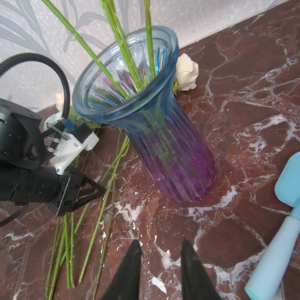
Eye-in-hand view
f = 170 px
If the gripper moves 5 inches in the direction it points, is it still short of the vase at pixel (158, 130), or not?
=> No.
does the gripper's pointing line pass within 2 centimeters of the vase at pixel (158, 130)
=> No.
